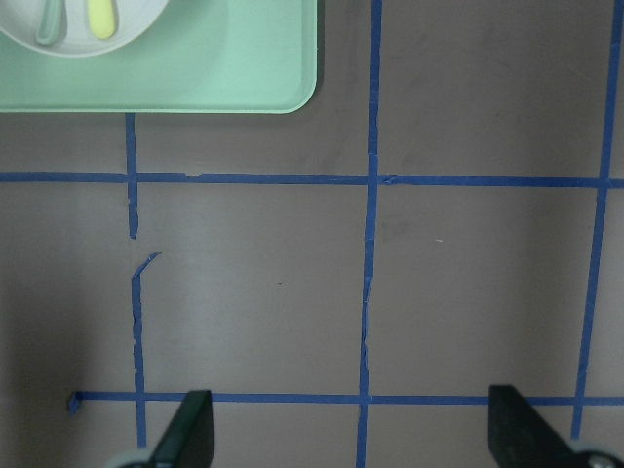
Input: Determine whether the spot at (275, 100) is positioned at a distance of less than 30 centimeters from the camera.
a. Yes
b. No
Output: b
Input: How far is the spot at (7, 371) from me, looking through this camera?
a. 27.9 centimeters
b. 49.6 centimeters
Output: b
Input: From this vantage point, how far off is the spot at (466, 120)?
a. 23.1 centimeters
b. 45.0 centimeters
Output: b
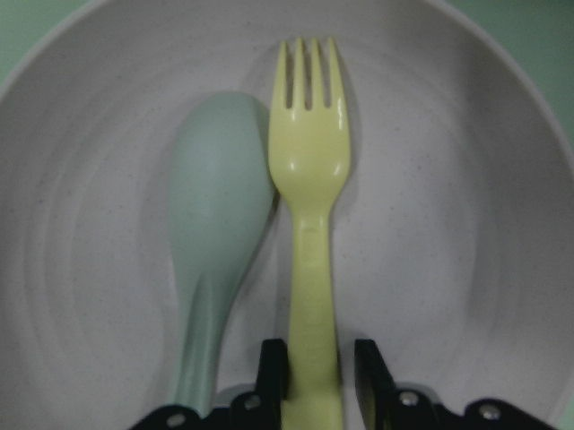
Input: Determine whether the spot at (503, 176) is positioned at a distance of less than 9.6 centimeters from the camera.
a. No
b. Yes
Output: a
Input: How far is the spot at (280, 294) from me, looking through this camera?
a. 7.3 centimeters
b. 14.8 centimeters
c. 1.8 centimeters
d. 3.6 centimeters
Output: b
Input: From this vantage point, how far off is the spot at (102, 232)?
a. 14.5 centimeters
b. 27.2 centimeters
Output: a
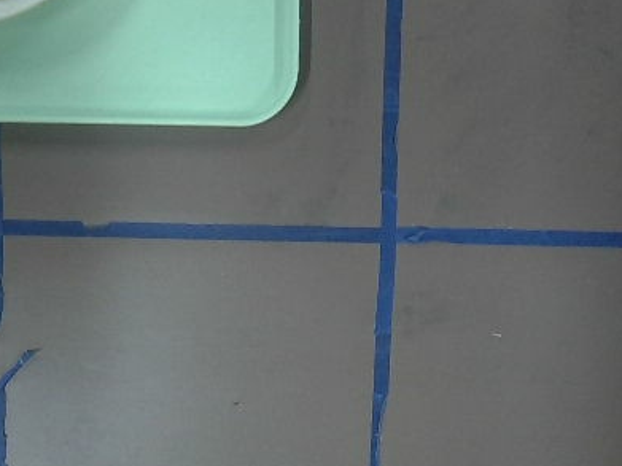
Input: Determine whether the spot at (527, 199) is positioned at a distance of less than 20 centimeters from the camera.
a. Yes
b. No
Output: b
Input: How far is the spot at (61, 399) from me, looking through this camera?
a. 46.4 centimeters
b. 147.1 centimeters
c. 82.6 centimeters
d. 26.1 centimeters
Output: a
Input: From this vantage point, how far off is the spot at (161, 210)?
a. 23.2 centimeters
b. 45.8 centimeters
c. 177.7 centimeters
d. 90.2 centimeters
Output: b
